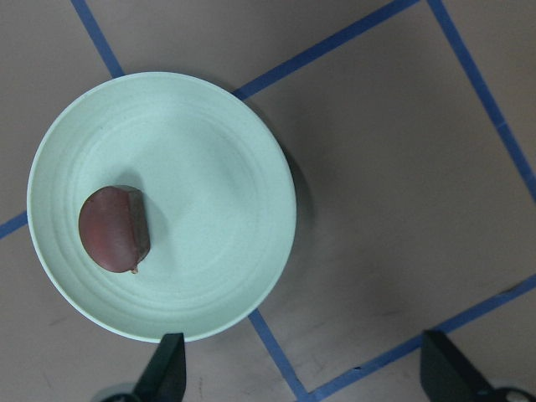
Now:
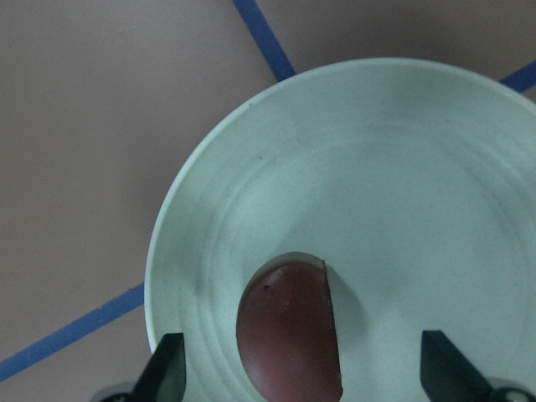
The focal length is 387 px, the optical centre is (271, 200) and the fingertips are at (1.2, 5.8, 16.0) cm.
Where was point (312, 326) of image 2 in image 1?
[118, 220]
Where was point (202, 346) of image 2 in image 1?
[69, 243]
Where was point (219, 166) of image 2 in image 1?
[72, 132]
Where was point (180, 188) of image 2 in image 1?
[46, 145]
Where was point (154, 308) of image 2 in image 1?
[34, 217]
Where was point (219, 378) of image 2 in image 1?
[81, 262]
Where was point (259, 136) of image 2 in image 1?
[97, 114]
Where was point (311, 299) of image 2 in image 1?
[118, 206]
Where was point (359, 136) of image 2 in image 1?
[161, 115]
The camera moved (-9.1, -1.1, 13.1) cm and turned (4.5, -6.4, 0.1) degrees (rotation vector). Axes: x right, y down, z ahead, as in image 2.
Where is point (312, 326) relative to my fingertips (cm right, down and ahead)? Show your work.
Same point in image 1: (118, 220)
Lens distortion: small
Without the rotation = (118, 220) rotated by (-4.5, 6.4, -0.1) degrees = (165, 250)
Shift in x = 165 - 312 = -147 px
Pixels from centre = 165 - 271 = -106 px
Depth = (focal length × move right - pixels from centre × move ahead) / shift = (387 × (-9.1) - (-106) × 13.1) / (-147) = (-3521.7 - (-1388.6)) / (-147) = -2133.1 / (-147) = 14.5 cm
Right of the camera = (x - centre x) × depth / focal length = (312 - 271) × 14.5 / 387 = 1.5 cm
Down from the camera = (y - centre y) × depth / focal length = (326 - 200) × 14.5 / 387 = 4.7 cm
Offset = (right, down, depth) - fingertips = (1.5, 4.7, 14.5) - (1.2, 5.8, 16.0) = (0.3, -1.1, -1.5) cm
Would the fingertips close on that exact spot? maybe
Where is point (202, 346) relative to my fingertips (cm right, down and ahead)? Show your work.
Same point in image 1: (69, 243)
Lens distortion: small
Without the rotation = (69, 243) rotated by (-4.5, 6.4, -0.1) degrees = (119, 272)
Shift in x = 119 - 202 = -83 px
Pixels from centre = 119 - 271 = -152 px
Depth = (focal length × move right - pixels from centre × move ahead) / shift = (387 × (-9.1) - (-152) × 13.1) / (-83) = (-3521.7 - (-1991.2)) / (-83) = -1530.5 / (-83) = 18.4 cm
Right of the camera = (x - centre x) × depth / focal length = (202 - 271) × 18.4 / 387 = -3.3 cm
Down from the camera = (y - centre y) × depth / focal length = (346 - 200) × 18.4 / 387 = 6.9 cm
Offset = (right, down, depth) - fingertips = (-3.3, 6.9, 18.4) - (1.2, 5.8, 16.0) = (-4.5, 1.1, 2.4) cm
Would the fingertips close on that exact spot? no
